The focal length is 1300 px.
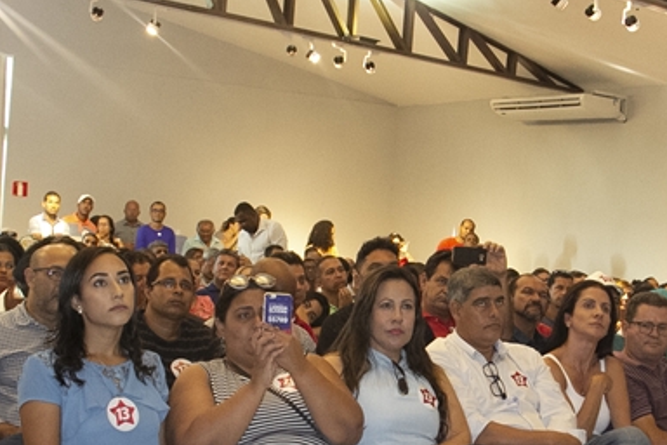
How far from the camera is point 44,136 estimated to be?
14291mm

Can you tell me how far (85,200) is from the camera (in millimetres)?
12988

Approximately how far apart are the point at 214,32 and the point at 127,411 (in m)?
12.6

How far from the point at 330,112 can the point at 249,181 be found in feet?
4.88

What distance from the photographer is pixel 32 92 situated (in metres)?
14.2

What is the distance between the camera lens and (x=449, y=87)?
51.4 feet

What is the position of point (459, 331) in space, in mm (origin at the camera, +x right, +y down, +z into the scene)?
(378, 325, 3869)

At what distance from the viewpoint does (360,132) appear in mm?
16677

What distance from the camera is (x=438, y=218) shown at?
16.4m

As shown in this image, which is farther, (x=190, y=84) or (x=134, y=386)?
(x=190, y=84)

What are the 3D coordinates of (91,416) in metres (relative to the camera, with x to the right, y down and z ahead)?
(-0.57, 0.46, 3.08)

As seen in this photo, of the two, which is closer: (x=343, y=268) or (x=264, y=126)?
(x=343, y=268)

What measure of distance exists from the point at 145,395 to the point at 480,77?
39.6 ft

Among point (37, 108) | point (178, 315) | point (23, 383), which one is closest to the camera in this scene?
point (23, 383)

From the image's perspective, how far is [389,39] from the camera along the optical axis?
1360 cm

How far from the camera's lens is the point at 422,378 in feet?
11.4

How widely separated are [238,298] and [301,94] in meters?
13.0

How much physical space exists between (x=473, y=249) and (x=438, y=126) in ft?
36.8

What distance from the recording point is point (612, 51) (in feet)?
42.6

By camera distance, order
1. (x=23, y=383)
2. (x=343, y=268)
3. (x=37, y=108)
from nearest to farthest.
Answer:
(x=23, y=383) < (x=343, y=268) < (x=37, y=108)

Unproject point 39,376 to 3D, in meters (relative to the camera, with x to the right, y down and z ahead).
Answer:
(-0.68, 0.36, 3.06)

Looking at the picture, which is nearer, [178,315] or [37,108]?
[178,315]

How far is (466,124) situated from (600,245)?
8.54ft
